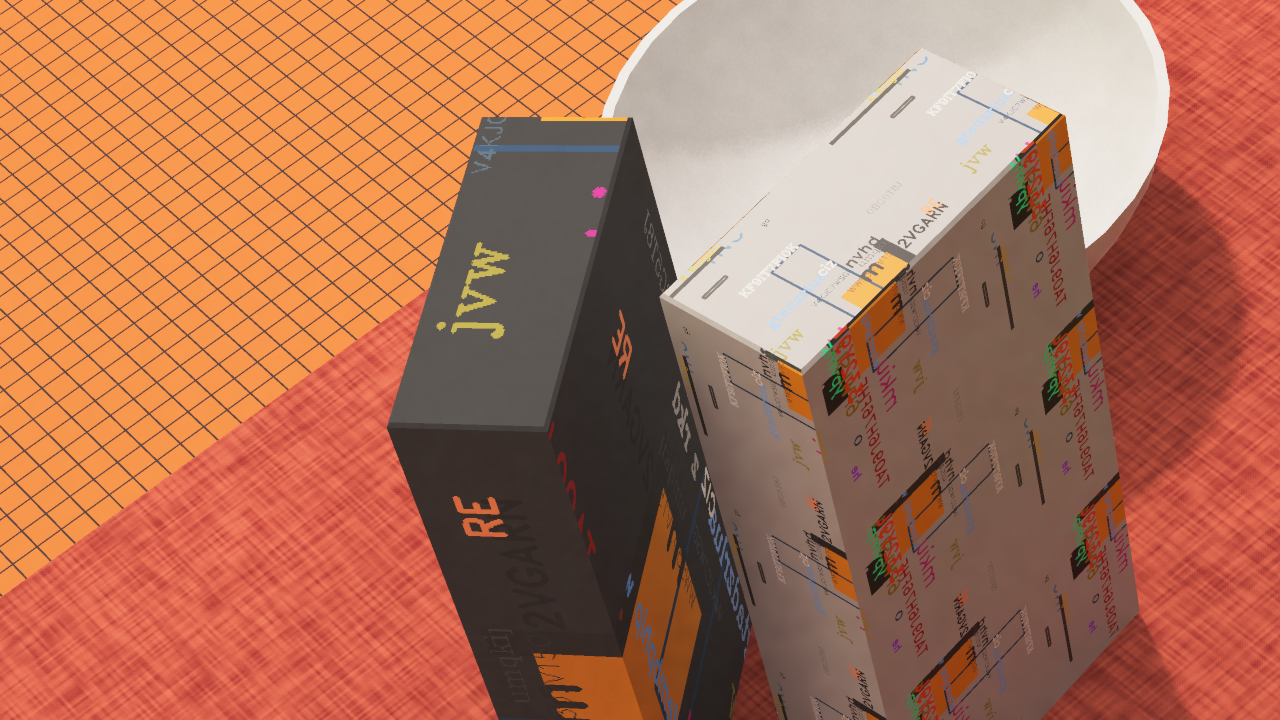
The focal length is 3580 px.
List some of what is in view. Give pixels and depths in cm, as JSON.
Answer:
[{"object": "box", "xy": [568, 439], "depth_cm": 73.9}]

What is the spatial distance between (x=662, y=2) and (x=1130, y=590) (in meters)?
1.261

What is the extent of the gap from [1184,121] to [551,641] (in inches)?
11.41

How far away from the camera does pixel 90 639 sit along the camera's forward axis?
3.067ft

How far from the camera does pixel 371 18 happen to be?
213.4 cm

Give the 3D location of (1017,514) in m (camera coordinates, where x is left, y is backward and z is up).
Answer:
(-0.085, -0.806, -0.035)

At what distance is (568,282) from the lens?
750mm

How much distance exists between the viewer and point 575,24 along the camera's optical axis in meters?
2.096

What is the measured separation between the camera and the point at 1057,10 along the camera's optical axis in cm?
97.1

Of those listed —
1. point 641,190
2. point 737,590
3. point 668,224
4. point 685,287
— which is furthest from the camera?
point 668,224

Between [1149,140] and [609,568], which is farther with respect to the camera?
[1149,140]

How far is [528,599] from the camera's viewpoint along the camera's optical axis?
772 mm

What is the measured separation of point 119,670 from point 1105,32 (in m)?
0.311

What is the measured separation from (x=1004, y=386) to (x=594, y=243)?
96 mm

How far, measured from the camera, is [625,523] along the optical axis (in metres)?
0.782

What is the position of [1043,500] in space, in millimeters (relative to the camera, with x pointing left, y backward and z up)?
(-92, -813, -32)

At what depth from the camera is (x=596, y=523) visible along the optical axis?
0.760 meters
